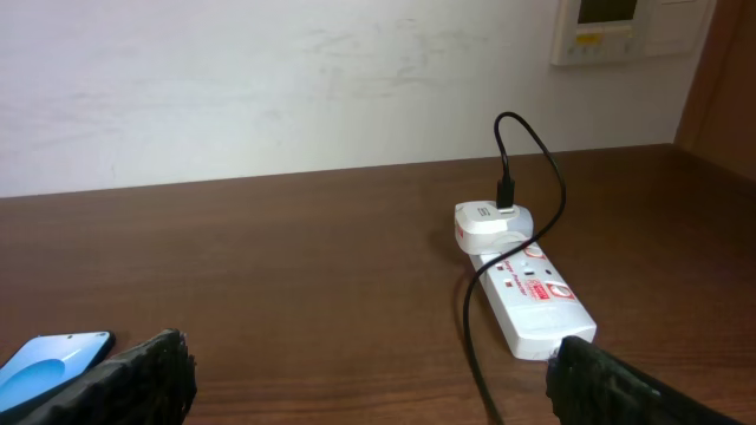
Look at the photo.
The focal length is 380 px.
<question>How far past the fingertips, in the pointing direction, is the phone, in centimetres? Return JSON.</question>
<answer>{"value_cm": 15.4}</answer>
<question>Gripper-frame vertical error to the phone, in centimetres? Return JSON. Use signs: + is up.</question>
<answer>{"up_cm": -16.2}</answer>
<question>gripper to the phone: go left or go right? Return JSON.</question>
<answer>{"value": "left"}</answer>
